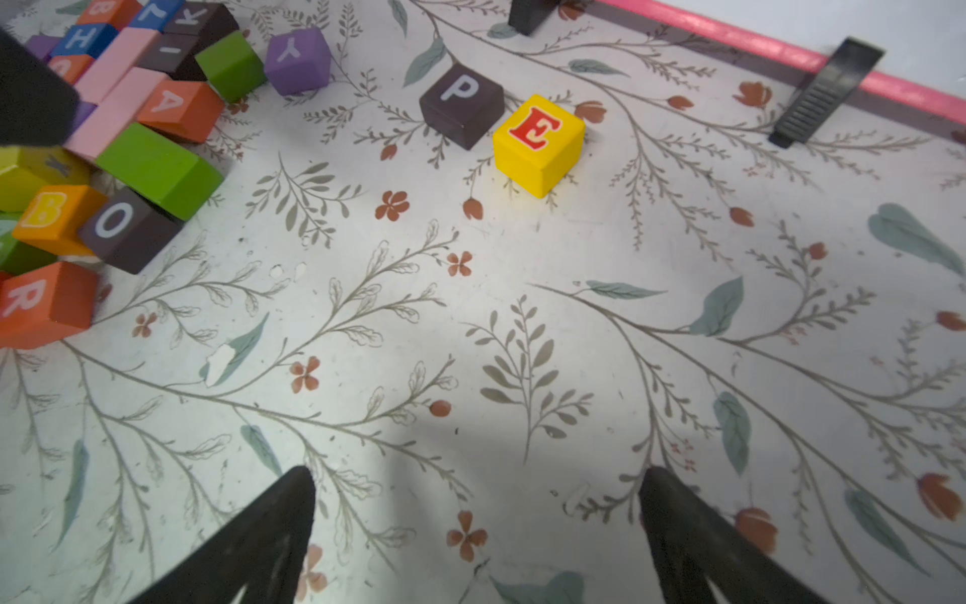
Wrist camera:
In which direction, leftward or rightward from the camera, would a sideways sweep of the green block at column 149, row 162 bring it into contact with the pink bar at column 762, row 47? Format: JSON Answer: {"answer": "rightward"}
Which side of the green block at column 149, row 162, right or left from the camera's view, is farther from the pink bar for a hand to reach in? Format: JSON Answer: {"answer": "left"}
